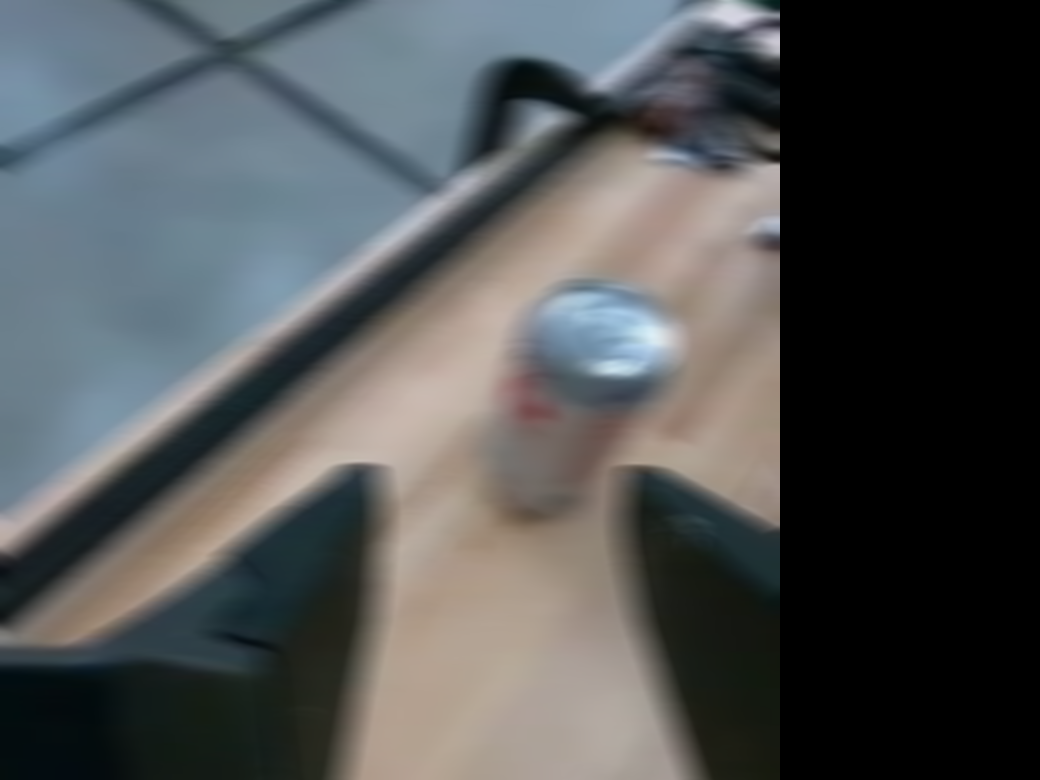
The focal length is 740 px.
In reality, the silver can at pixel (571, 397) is 5.9 cm wide.
